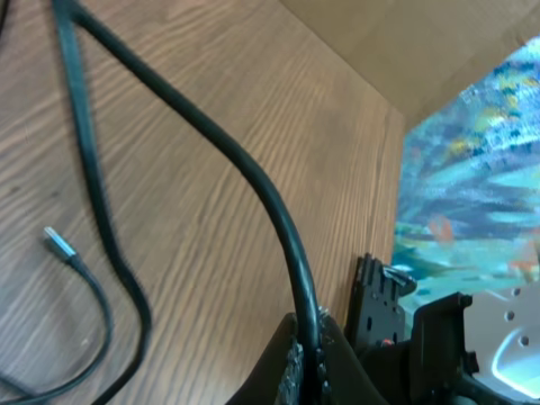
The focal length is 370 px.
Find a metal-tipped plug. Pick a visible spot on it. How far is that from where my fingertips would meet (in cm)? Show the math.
Where the fingertips would meet: at (310, 332), depth ≈ 9.5 cm
Metal-tipped plug: at (56, 243), depth ≈ 27.6 cm
Forward = object depth − fingertip depth = 27.6 − 9.5 = 18.1 cm
Right of the fingertips ≈ -19.5 cm
Down from the fingertips ≈ -0.3 cm
Straight-line distance = √(forward² + right² + down²) = √(18.1² + (-19.5)² + (-0.3)²) = 26.6 cm
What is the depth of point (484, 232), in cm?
97.5
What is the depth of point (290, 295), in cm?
38.8
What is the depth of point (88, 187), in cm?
30.5
